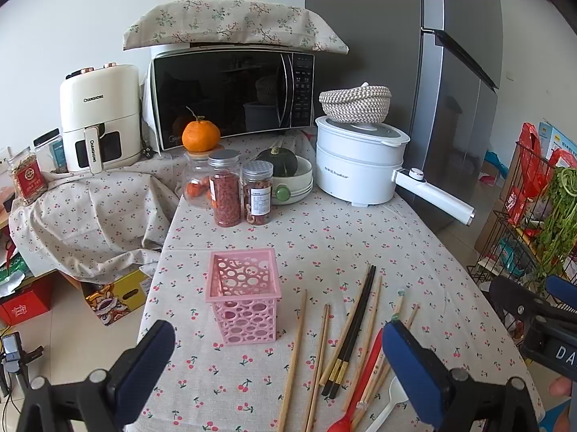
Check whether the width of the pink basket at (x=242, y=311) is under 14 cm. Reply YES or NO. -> YES
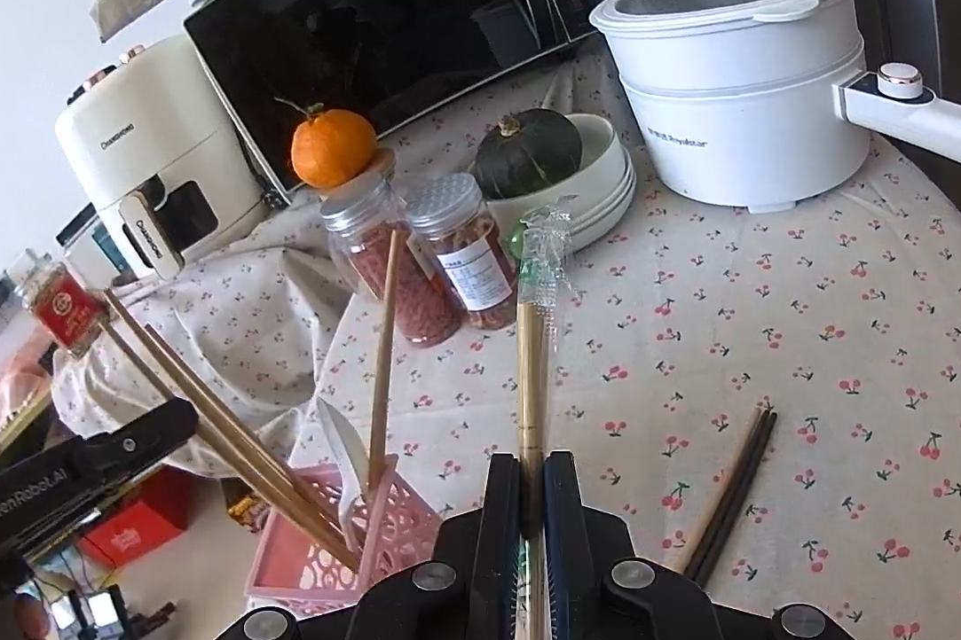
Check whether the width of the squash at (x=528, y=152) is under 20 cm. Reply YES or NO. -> YES
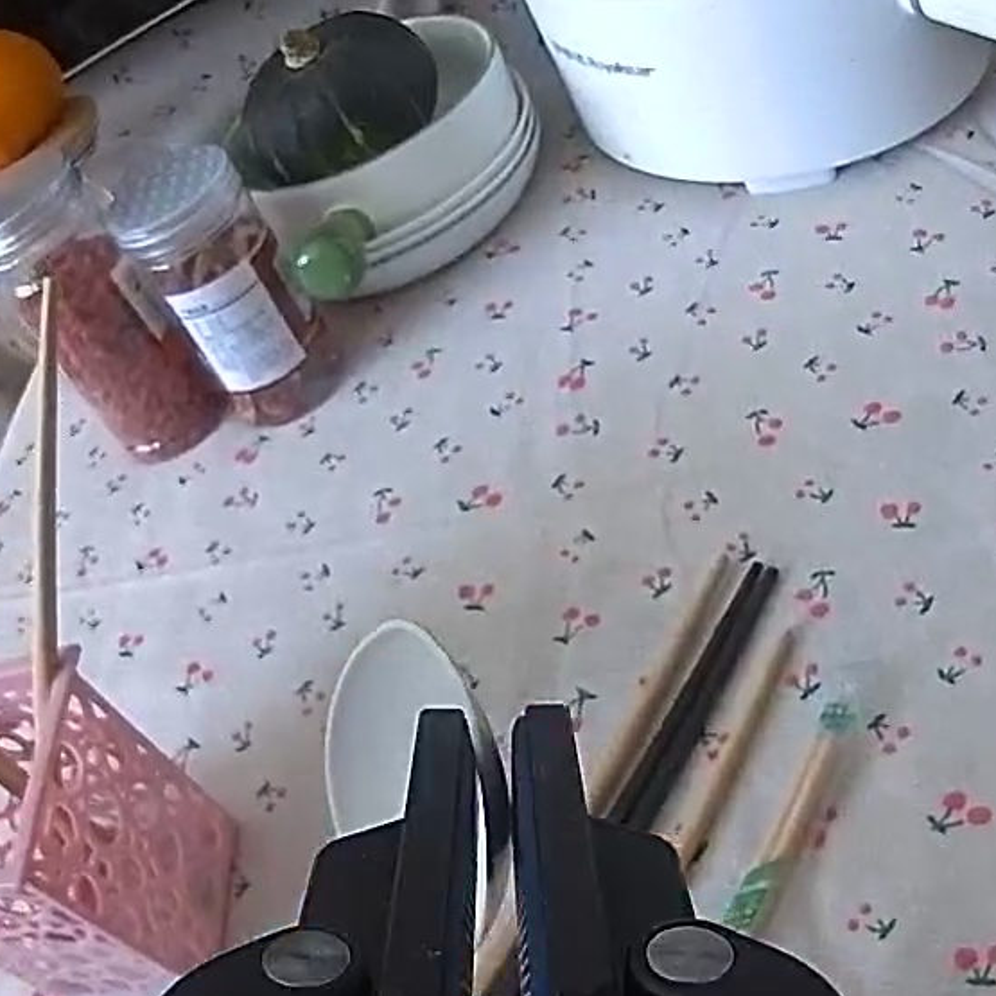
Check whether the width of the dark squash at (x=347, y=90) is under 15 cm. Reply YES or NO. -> YES
